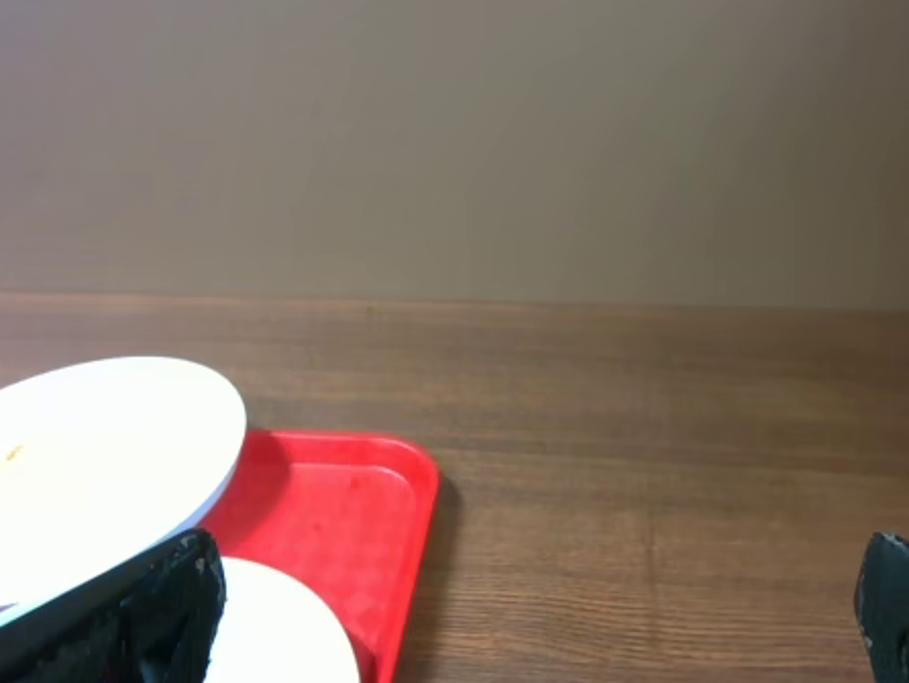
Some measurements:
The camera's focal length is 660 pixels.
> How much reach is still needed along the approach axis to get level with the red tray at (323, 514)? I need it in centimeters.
Something like 20.2 centimeters.
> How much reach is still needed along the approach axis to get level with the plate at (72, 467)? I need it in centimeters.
Something like 23.0 centimeters.
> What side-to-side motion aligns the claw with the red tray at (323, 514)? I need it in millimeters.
116 millimeters left, more or less.
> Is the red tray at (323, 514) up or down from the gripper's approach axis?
You'd move down.
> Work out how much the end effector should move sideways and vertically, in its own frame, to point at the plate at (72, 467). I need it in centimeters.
Shift 26.8 centimeters left and 16.1 centimeters down.
